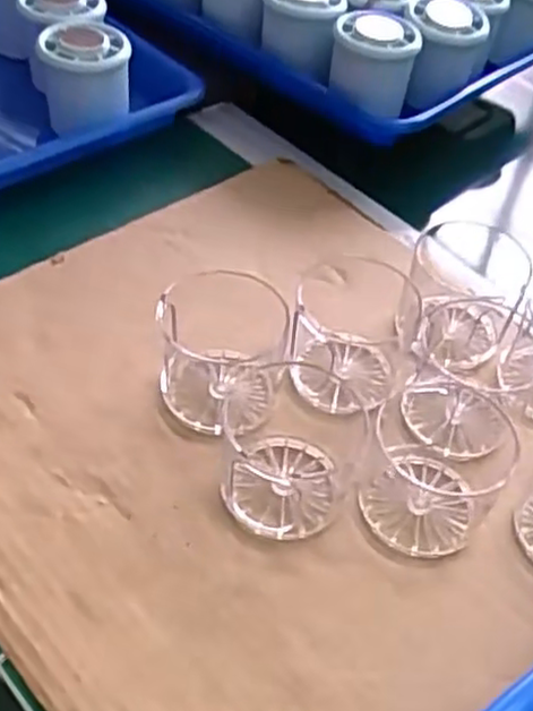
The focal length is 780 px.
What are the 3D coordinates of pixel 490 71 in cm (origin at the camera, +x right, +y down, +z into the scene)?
(16.1, -20.1, 57.5)

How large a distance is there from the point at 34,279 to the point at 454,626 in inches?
11.18

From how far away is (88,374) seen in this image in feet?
1.293

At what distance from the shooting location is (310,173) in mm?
528

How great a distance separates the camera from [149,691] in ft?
0.945

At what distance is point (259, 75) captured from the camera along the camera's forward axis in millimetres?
569

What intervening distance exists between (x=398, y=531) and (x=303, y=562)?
46mm

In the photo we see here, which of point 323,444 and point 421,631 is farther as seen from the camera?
point 323,444

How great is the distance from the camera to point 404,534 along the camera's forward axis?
34.3 centimetres

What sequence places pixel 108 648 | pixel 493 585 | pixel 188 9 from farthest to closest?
1. pixel 188 9
2. pixel 493 585
3. pixel 108 648

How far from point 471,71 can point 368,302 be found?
21.2cm

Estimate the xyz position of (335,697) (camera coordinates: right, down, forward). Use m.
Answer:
(0.026, 0.132, 0.291)

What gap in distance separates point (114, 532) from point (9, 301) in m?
0.154

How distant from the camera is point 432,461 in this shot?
0.376 meters

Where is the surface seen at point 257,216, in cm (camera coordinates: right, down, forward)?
(-0.5, -8.5, 49.8)

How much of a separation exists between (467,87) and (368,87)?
0.250 feet

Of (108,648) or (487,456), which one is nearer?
(108,648)

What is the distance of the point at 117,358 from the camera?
40.3cm

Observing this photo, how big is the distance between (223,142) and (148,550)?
324 mm

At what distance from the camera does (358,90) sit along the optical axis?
535 millimetres

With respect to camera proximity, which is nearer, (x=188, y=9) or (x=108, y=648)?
(x=108, y=648)

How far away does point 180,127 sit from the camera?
1.803 ft

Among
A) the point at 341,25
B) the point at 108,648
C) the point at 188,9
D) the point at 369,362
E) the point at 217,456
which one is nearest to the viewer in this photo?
the point at 108,648
